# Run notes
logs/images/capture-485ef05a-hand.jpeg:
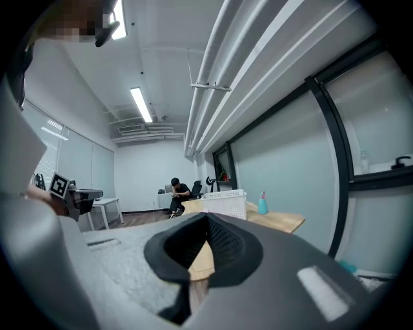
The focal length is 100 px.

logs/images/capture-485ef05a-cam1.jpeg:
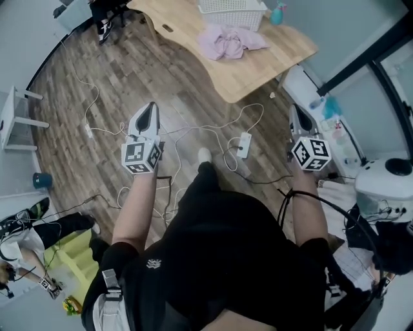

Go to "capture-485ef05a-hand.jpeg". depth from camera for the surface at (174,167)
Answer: Roughly 3.76 m
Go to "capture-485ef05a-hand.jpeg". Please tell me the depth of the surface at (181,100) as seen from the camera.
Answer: Roughly 2.53 m
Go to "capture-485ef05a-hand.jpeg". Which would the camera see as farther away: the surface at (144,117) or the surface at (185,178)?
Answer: The surface at (185,178)
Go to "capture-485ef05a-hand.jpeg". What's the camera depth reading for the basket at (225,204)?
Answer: Roughly 0.70 m
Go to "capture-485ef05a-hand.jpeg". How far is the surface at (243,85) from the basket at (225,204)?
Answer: Roughly 1.22 m
